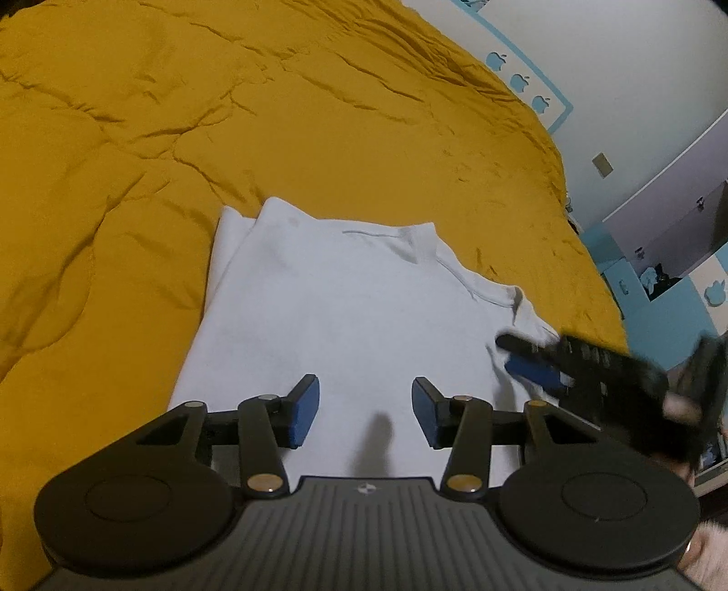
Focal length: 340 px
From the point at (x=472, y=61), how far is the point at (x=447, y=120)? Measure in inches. 26.4 in
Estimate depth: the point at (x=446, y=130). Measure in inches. 31.1 in
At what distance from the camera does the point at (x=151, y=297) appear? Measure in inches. 5.7 in
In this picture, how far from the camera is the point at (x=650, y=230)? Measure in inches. 55.6 in
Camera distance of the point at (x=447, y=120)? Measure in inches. 35.0 in
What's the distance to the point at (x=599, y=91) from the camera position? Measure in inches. 51.4 in
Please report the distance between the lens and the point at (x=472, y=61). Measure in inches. 47.2 in
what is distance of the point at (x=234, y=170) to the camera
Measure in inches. 9.3 in
